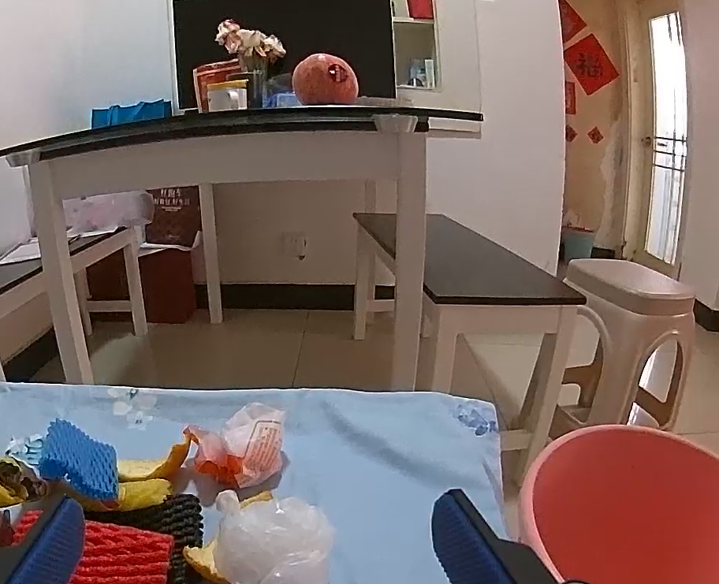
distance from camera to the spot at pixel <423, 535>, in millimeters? Close to 272 millimeters.
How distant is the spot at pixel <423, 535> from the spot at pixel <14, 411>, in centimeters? About 36.9 centimeters apart.
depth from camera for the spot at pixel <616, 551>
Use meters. Its depth is about 0.327 meters.
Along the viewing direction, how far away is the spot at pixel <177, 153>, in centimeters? 67.7 centimeters or so.
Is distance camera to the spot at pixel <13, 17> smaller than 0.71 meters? No
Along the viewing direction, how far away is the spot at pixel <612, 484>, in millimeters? I'd estimate 326 millimeters.
